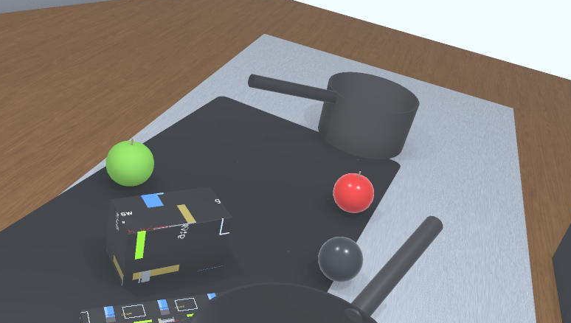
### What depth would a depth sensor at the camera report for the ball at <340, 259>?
The depth at the ball at <340, 259> is 75 centimeters.

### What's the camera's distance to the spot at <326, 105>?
From the look of it, the spot at <326, 105> is 110 centimeters from the camera.

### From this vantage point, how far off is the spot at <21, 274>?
Looking through the camera, the spot at <21, 274> is about 68 centimeters away.

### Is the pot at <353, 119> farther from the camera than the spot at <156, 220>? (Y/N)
Y

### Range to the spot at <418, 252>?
Relative to the camera, the spot at <418, 252> sits at a depth of 64 centimeters.

